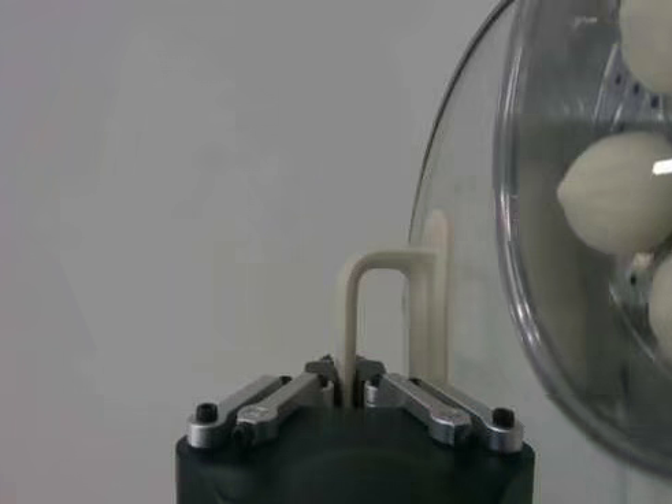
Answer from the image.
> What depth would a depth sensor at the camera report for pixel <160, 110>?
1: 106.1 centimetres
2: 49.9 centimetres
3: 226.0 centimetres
2
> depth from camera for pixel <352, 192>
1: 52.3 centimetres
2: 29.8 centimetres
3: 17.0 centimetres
1
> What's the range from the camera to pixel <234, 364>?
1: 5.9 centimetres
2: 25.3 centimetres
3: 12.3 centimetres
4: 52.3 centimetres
4
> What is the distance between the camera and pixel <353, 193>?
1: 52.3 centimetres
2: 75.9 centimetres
1
